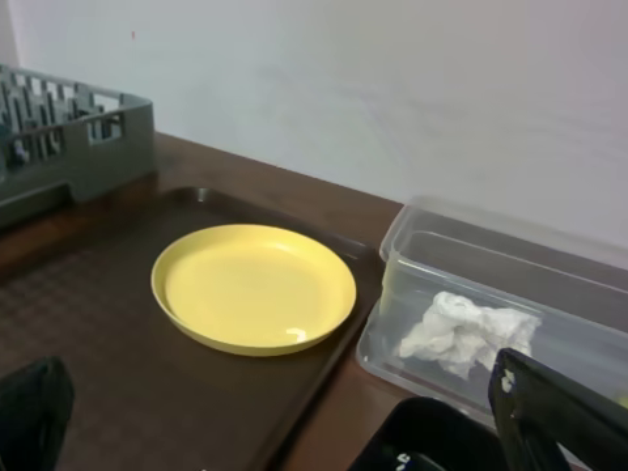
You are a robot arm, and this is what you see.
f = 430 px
**Question:** Say whether the dark brown tray near (187, 406) is less than 15 centimetres from the pincer tips. True or false?
**Answer:** False

**Question:** does the yellow plate near (254, 288) fall within 10 centimetres of gripper tips
True or false?
**Answer:** False

